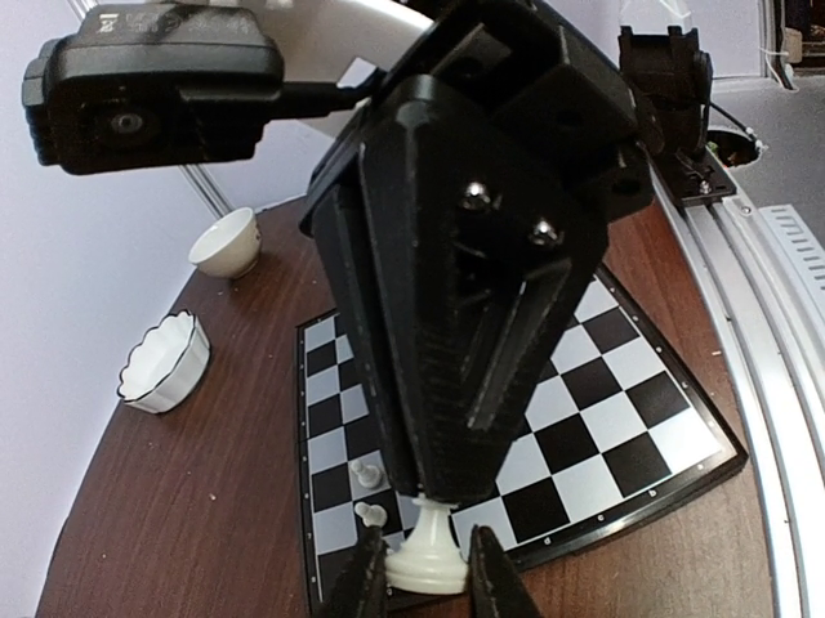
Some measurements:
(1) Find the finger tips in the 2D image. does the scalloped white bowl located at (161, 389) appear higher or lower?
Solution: In the 2D image, the scalloped white bowl located at (161, 389) appears higher than the finger tips.
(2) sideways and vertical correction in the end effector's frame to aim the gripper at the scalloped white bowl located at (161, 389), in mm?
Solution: Move the gripper 292 mm to the left and 151 mm down.
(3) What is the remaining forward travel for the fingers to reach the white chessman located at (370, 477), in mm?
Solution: It's 141 mm.
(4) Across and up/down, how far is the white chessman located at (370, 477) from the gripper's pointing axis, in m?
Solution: The alignment correction needed for the white chessman located at (370, 477) in the gripper's own frame is 0.038 m to the left and 0.118 m down.
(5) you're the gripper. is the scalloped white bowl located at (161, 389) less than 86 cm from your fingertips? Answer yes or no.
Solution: yes
